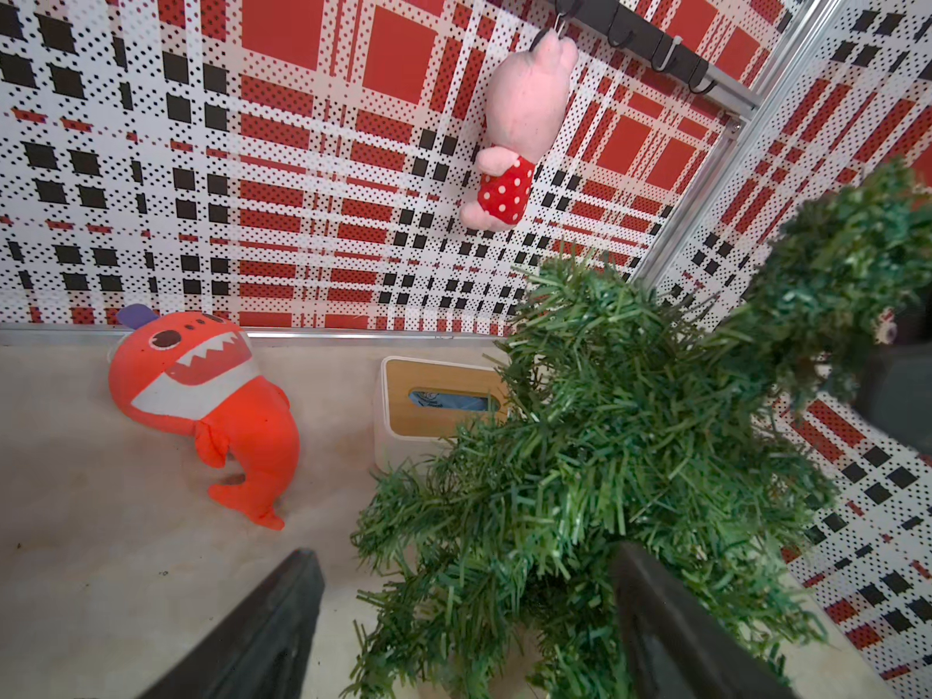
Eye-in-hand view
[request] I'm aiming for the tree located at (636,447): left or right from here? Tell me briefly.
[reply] Pretty sure it's right.
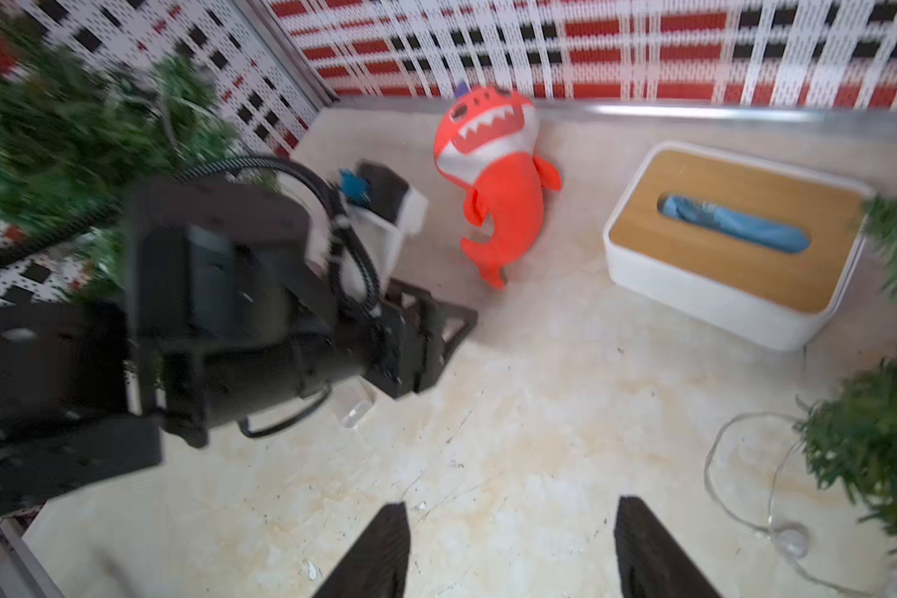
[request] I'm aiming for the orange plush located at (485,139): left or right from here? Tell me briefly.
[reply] Pretty sure it's left.
